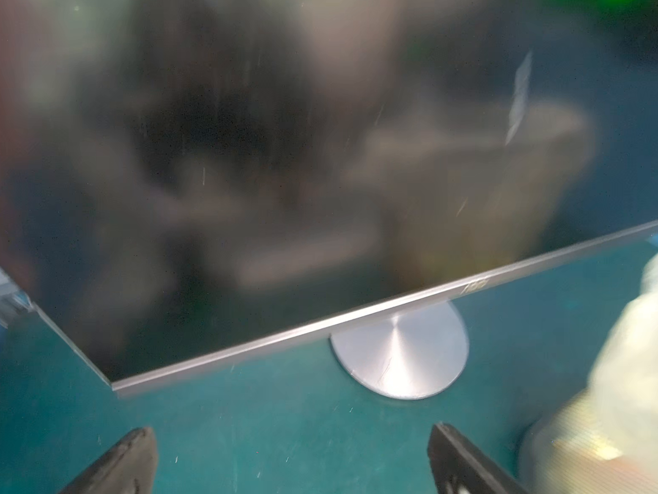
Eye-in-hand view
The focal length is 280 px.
Between point column 427, row 343 and point column 60, row 116, the one that comes first in depth is point column 60, row 116.
The estimated depth of point column 332, row 481 from the camera is thirty-one centimetres.
Measured in 3D, the distance from point column 60, row 116 to point column 427, row 343 is forty-three centimetres.
The estimated distance from point column 199, row 448 to point column 332, row 481 is sixteen centimetres.
